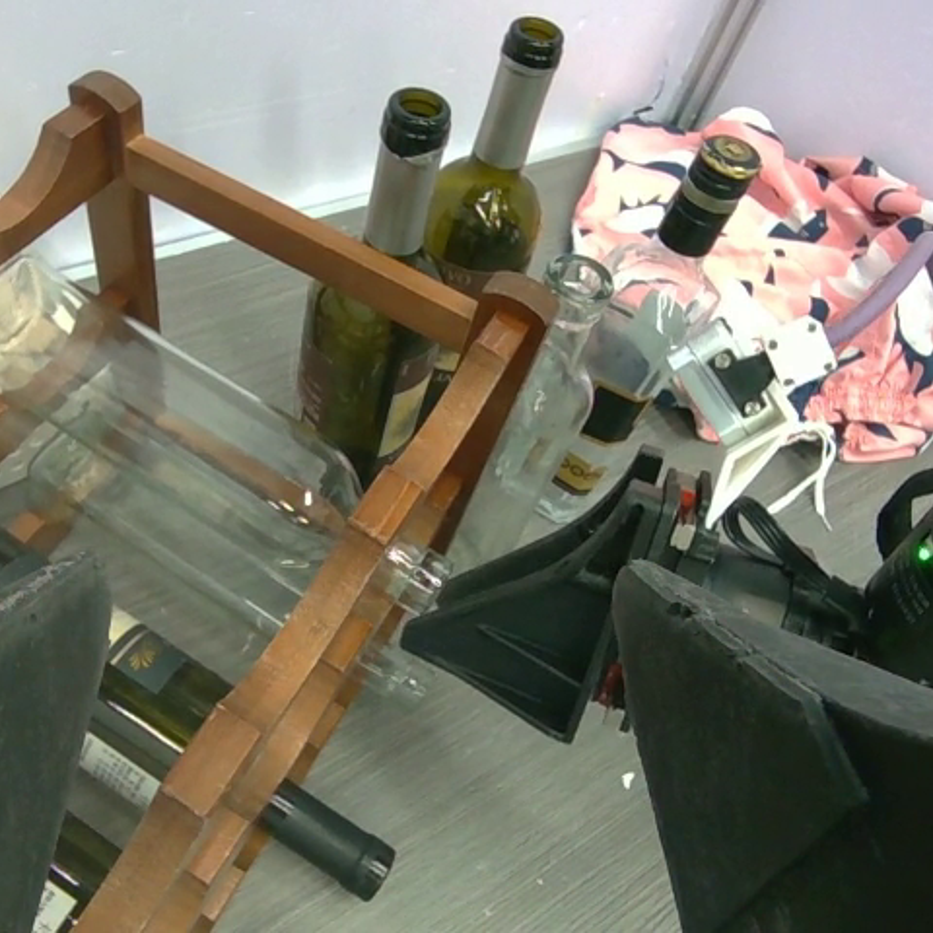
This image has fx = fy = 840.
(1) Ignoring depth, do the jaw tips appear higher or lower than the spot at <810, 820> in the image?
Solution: In the image, the jaw tips appear higher than the spot at <810, 820>.
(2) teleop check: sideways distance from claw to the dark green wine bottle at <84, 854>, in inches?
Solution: It comes to 5.0 inches to the left.
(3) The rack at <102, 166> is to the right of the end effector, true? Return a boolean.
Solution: False
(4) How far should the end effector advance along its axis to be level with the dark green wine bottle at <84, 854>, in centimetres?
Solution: About 2.7 centimetres.
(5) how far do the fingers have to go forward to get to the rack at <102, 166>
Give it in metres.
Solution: Close to 0.265 metres.
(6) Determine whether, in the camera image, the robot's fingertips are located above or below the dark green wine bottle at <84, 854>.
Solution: In the camera image, the robot's fingertips are above the dark green wine bottle at <84, 854>.
